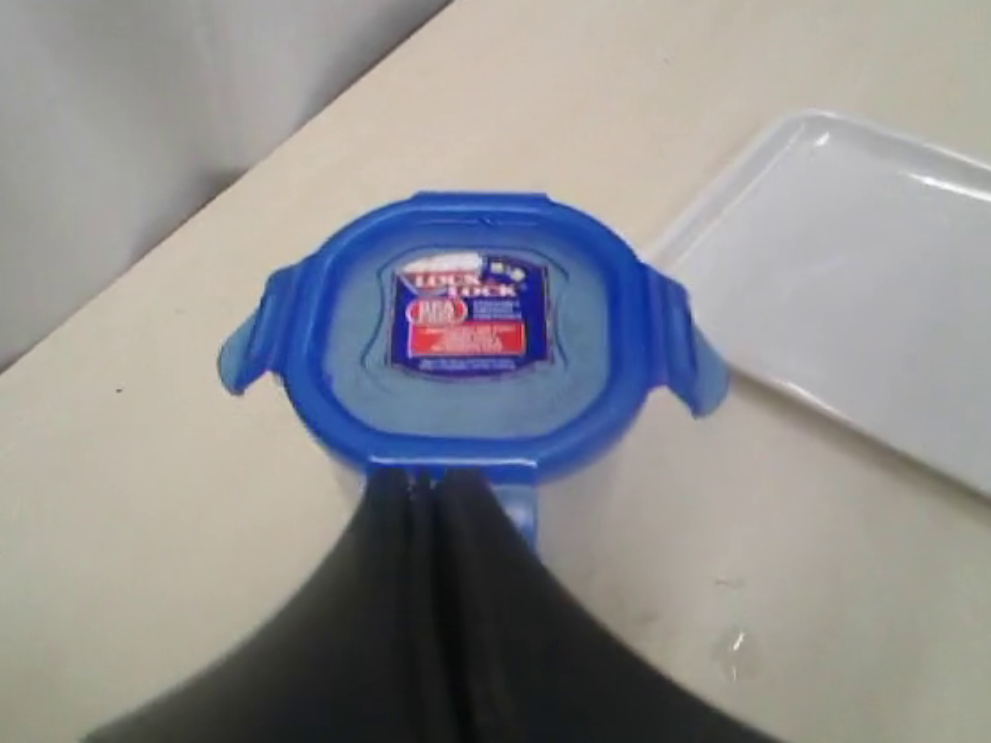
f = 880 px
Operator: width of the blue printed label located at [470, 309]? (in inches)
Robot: 1.4 inches
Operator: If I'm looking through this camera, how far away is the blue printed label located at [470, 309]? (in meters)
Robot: 0.193 meters
